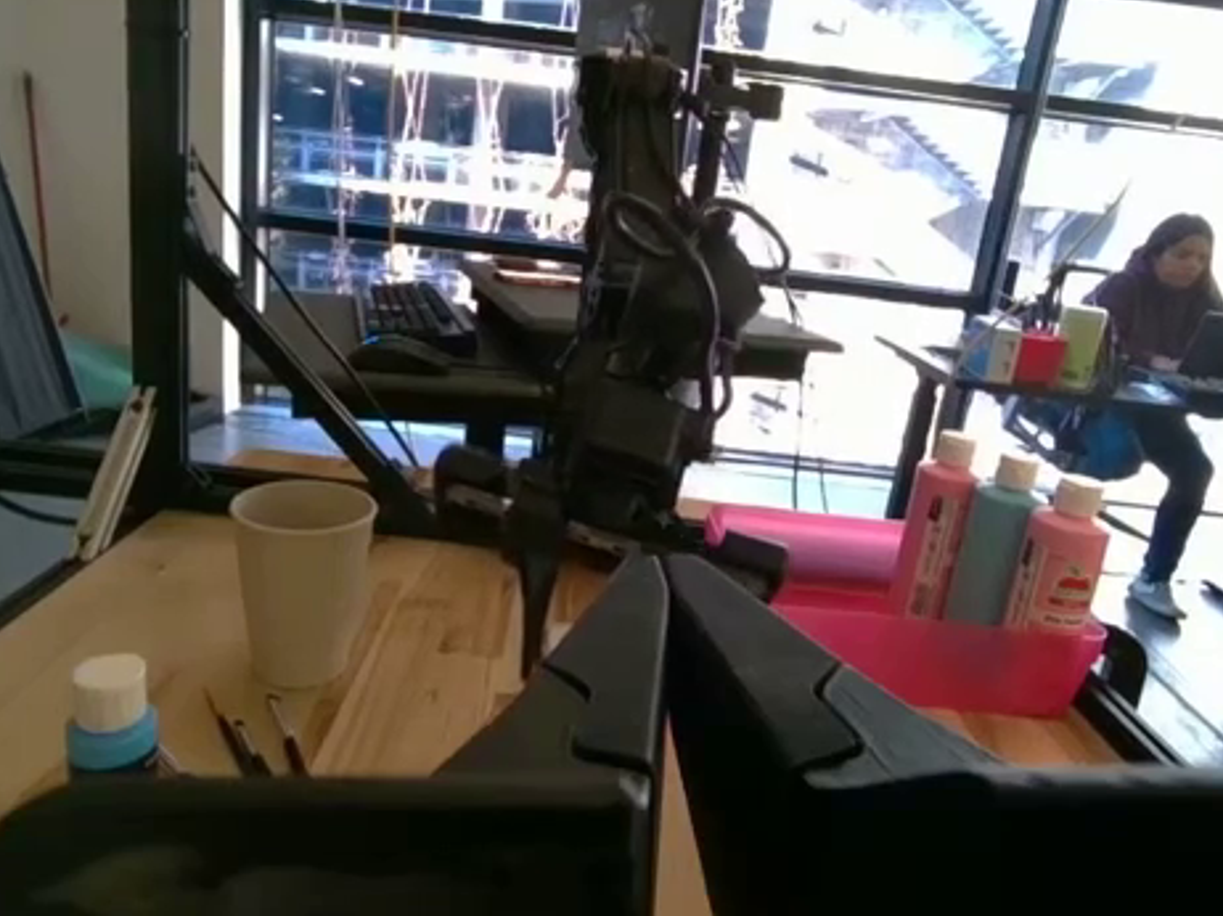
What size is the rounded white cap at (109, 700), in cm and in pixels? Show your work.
True size ~ 2.9 cm
Edge pixels: (107, 658), (112, 731)
Size in pixels = sqrt((112 - 107)**2 + (731 - 658)**2) = 73 px
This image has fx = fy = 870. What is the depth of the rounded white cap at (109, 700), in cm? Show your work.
Distance = focal length * true size / size in pixels = 870 * 2.9 / 73 = 34.6 cm
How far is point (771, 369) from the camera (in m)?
1.148
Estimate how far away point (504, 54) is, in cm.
332.8
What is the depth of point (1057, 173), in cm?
343.3
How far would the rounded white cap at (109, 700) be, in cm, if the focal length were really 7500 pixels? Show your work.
Distance = focal length * true size / size in pixels = 7500 * 2.9 / 73 = 297.9 cm
